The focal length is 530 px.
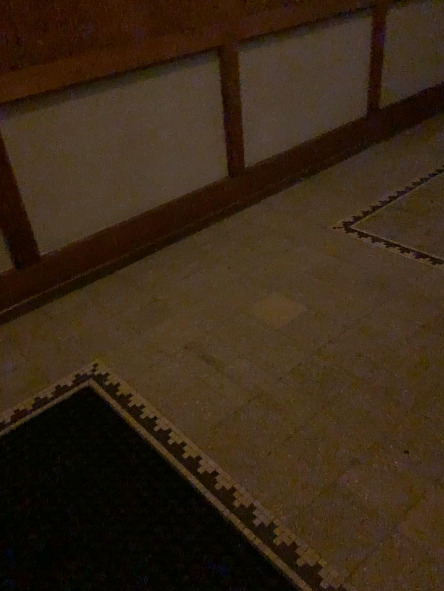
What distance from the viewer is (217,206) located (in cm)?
298

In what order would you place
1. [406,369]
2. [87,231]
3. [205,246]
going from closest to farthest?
[406,369], [87,231], [205,246]

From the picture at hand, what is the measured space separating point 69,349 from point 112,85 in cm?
114

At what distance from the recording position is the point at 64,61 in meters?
2.11

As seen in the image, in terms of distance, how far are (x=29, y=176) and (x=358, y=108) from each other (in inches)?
89.0

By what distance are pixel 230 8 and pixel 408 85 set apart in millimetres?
1825

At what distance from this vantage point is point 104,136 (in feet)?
7.82

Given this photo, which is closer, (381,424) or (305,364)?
(381,424)

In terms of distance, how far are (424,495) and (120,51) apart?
202cm

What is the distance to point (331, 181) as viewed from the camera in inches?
131

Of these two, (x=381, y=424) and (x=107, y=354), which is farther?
(x=107, y=354)

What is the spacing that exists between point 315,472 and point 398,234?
5.02ft

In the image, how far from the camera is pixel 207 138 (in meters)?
2.79

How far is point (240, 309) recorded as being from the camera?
231cm

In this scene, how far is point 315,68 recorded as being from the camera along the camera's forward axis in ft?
10.2

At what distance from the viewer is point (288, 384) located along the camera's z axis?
1.91 m

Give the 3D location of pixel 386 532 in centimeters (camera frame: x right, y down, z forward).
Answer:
(44, 63, 143)

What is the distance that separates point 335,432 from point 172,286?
109cm

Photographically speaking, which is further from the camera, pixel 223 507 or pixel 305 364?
pixel 305 364

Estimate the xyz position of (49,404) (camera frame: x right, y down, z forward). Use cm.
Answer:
(-62, 39, 192)

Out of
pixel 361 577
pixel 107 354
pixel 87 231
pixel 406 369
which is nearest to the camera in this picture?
pixel 361 577

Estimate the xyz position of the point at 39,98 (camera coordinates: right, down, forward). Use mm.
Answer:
(-724, -782, 2112)

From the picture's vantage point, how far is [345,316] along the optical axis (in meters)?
2.21
